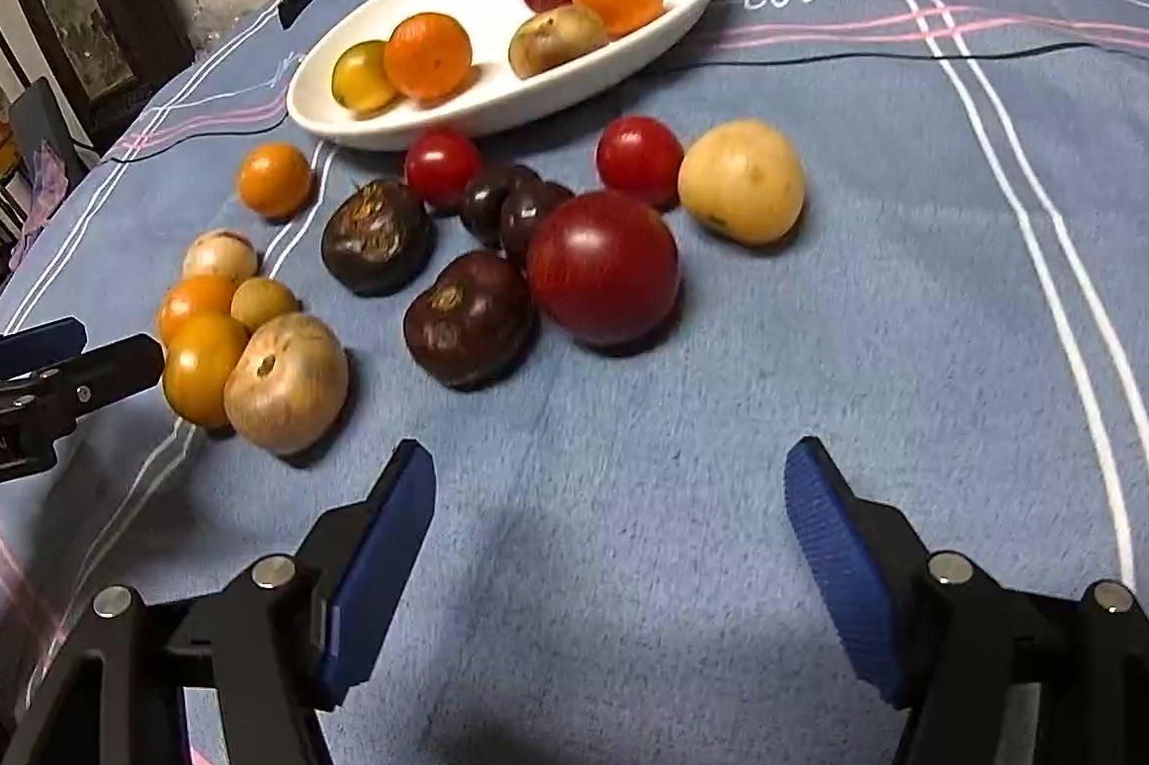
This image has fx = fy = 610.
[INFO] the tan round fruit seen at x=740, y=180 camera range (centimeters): 17
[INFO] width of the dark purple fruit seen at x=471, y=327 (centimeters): 4
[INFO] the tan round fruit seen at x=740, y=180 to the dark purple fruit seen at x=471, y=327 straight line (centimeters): 9
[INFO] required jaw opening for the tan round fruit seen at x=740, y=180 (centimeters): 4
